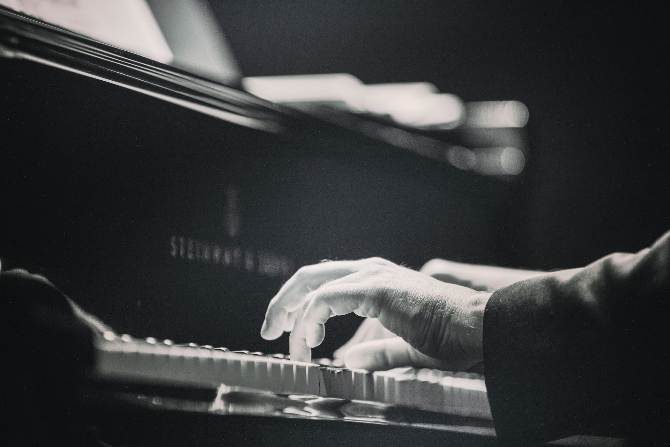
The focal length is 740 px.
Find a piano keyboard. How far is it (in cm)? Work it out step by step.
Location: (288, 375)
Edge pixels: (98, 354), (486, 399)
Apparent size = √((486 - 98)² + (399 - 354)²) = 391 px
Real size ≈ 36.0 cm
Depth = focal length × real size / apparent size = 740 × 36.0 / 391 = 68.1 cm
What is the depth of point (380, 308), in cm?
72.0
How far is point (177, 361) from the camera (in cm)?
65.1
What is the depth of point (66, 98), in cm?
72.8
